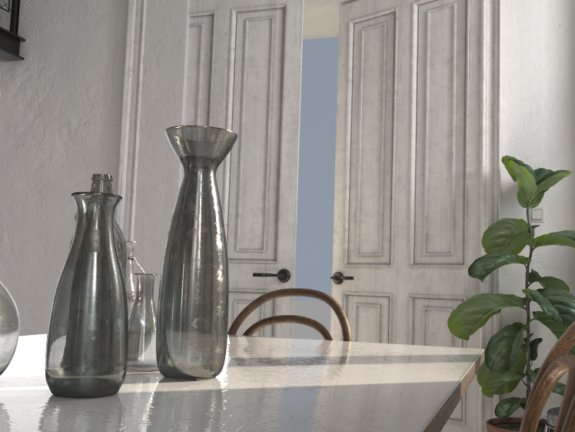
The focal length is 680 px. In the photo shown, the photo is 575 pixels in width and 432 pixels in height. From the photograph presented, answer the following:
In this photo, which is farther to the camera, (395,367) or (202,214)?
(395,367)

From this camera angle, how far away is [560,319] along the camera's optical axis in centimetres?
294

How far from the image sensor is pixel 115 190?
4.50 metres

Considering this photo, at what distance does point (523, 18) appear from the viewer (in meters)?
3.75

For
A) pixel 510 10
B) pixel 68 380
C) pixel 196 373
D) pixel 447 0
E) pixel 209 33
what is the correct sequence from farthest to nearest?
pixel 209 33
pixel 447 0
pixel 510 10
pixel 196 373
pixel 68 380

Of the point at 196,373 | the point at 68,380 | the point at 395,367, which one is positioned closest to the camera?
the point at 68,380

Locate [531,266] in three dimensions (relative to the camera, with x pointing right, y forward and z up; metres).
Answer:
(1.30, 3.59, -0.27)

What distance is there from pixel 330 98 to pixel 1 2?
40.2 m

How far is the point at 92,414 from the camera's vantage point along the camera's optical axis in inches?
29.1

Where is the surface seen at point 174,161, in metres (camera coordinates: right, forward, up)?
(-0.72, 4.38, 0.35)

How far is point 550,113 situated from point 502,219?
692 millimetres

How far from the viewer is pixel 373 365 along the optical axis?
1288 millimetres

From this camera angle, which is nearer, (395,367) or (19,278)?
(395,367)

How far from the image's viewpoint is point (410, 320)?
397cm

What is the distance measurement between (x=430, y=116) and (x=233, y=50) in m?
1.32

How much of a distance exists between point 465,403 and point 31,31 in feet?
12.5

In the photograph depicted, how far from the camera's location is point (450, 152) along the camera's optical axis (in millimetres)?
3916

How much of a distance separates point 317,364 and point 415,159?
2946 mm

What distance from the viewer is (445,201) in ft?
12.8

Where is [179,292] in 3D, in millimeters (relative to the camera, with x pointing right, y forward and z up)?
(-161, 1020, -114)

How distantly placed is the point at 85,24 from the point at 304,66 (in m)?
40.0

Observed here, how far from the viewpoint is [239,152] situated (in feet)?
14.0

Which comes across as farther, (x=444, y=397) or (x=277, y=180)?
(x=277, y=180)
